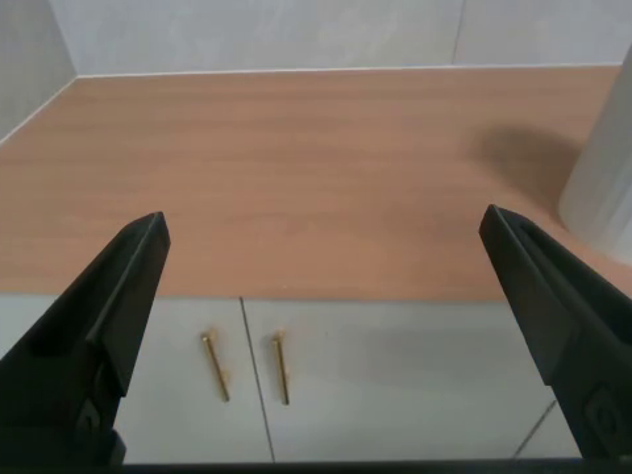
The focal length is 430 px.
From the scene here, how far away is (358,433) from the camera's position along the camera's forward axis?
70.4 centimetres

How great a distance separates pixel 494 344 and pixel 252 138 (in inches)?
16.92

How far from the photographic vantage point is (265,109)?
2.375 ft

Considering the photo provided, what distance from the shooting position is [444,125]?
0.674m

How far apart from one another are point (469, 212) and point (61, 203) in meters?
0.501

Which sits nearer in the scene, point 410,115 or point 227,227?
point 227,227

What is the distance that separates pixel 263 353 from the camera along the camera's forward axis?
50.9 cm

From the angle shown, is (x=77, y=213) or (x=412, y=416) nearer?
(x=77, y=213)

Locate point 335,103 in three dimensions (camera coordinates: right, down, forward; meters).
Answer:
(0.031, -0.230, 0.743)

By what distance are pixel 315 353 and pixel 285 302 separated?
11.5 cm

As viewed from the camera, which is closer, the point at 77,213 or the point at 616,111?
the point at 616,111

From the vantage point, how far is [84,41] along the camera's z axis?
82.4 centimetres

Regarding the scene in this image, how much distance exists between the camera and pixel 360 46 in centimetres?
83.7

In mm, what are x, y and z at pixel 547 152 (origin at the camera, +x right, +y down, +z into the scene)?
(318, -117, 608)

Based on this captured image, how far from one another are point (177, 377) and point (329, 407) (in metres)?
0.224

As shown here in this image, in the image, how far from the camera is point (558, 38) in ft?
2.701

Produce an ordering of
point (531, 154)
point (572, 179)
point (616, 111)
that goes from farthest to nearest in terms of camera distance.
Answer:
point (531, 154)
point (572, 179)
point (616, 111)

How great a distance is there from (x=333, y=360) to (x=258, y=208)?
20.3 centimetres

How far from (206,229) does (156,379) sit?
9.45 inches

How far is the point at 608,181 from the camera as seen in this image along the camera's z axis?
1.381 feet

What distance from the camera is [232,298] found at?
0.421 meters

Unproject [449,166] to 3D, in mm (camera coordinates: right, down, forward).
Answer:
(177, -94, 583)

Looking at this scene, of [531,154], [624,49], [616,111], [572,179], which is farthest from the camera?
[624,49]
